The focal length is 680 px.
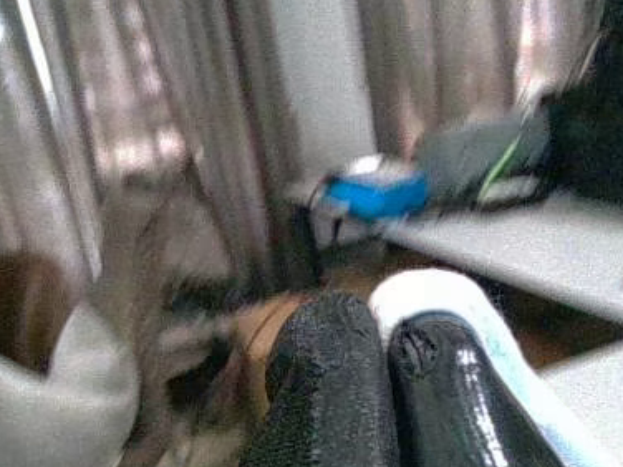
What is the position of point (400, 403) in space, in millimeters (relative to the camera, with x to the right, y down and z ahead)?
(10, 19, 75)

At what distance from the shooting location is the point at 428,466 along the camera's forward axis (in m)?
0.063

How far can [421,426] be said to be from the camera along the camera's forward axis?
6.8cm

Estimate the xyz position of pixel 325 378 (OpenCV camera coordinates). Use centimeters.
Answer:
(0.2, 1.6, 7.2)

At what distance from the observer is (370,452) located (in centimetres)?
6.2

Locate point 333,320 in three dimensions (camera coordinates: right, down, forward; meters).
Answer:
(0.003, 0.011, 0.085)

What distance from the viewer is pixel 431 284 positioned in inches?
3.87

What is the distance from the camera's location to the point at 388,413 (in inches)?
2.73

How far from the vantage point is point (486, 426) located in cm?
6.5

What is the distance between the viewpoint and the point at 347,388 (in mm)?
71

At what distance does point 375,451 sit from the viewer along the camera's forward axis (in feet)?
0.206

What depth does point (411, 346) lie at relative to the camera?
8.0 centimetres
